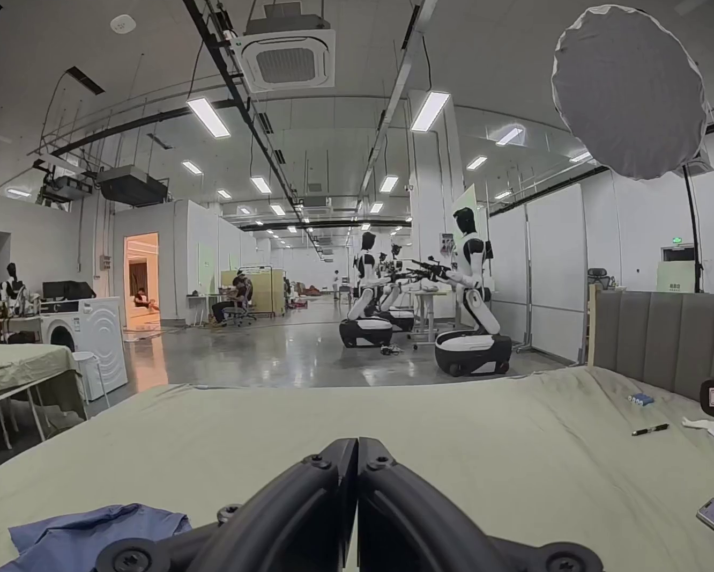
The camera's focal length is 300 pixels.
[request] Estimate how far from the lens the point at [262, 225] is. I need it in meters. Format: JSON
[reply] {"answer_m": 8.278}
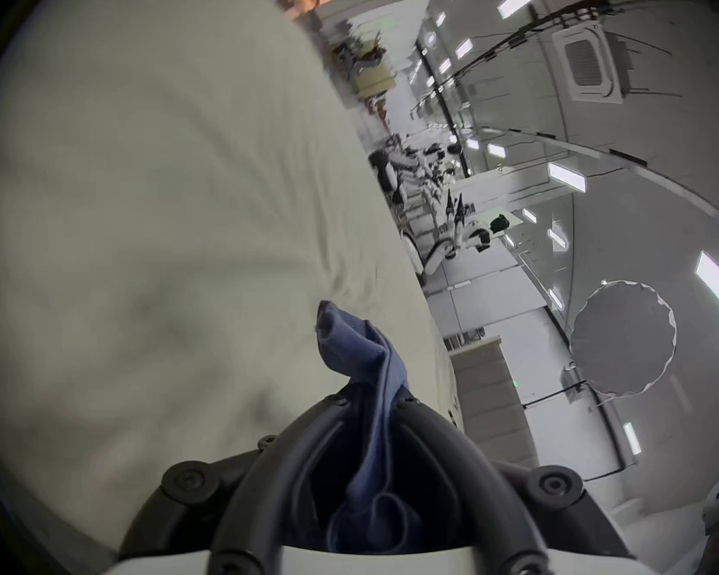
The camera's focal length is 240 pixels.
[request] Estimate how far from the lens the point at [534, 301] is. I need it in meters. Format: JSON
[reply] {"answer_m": 2.700}
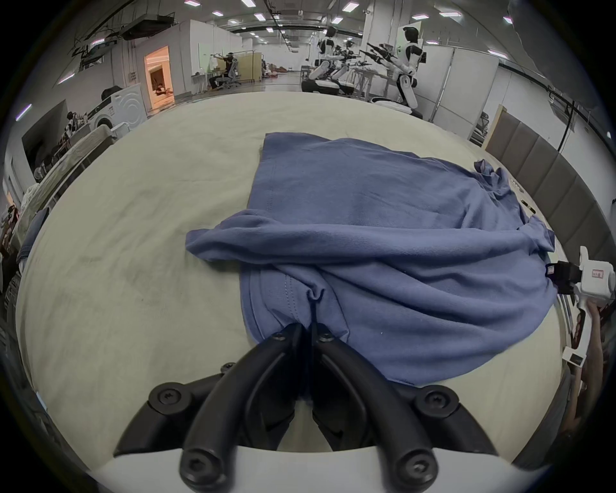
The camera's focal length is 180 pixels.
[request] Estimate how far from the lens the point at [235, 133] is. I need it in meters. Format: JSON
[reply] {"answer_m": 0.254}
